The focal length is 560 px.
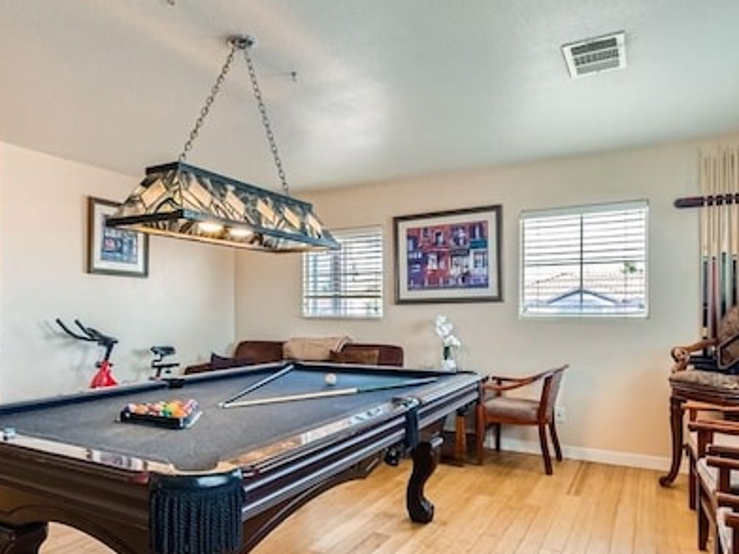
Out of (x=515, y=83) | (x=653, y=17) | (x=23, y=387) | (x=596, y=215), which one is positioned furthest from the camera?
(x=596, y=215)

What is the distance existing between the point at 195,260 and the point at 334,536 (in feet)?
12.4

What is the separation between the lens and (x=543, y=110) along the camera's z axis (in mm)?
3856

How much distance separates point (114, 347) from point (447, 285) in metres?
3.18

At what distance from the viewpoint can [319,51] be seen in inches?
112

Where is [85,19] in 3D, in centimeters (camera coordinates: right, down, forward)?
(-126, -114, 239)

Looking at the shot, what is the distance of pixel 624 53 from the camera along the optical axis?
3062 millimetres

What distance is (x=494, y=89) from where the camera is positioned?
11.4 ft

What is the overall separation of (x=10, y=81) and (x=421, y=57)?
228 cm

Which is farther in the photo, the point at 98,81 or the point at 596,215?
the point at 596,215

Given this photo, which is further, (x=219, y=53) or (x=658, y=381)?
(x=658, y=381)

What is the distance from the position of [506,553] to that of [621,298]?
2.61 meters

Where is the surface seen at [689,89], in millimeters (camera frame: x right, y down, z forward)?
(1828, -1085, 3648)

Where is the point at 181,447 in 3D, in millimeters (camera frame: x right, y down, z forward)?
(-626, 567, 1772)

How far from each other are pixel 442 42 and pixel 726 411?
8.66 ft

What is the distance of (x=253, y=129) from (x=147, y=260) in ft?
7.15

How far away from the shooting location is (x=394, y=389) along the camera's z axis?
315 cm

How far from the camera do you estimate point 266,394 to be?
9.69ft

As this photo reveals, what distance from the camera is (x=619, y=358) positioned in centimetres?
485

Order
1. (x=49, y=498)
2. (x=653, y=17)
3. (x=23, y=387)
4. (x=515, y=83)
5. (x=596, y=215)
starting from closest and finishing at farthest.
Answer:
(x=49, y=498) → (x=653, y=17) → (x=515, y=83) → (x=23, y=387) → (x=596, y=215)

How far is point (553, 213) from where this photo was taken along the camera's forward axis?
512cm

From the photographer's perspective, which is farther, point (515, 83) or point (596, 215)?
point (596, 215)

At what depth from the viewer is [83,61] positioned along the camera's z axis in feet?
9.15
